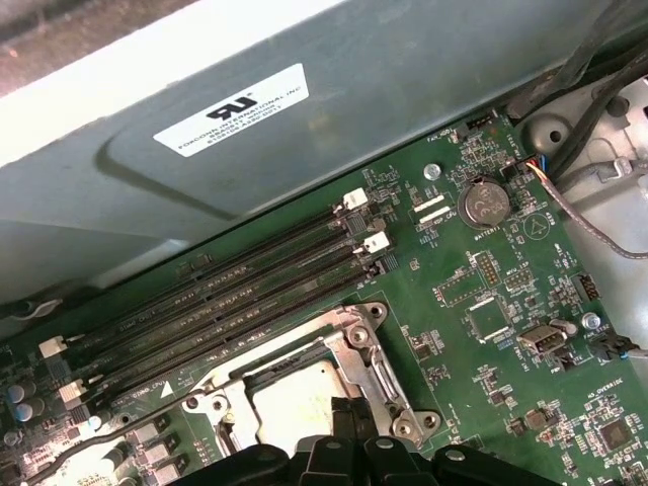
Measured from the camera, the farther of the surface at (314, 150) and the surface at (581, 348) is the surface at (581, 348).
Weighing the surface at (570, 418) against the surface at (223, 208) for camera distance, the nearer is the surface at (223, 208).
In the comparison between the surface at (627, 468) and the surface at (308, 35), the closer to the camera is the surface at (308, 35).
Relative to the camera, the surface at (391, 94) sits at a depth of 11 cm.
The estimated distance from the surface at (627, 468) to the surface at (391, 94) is 20 cm.
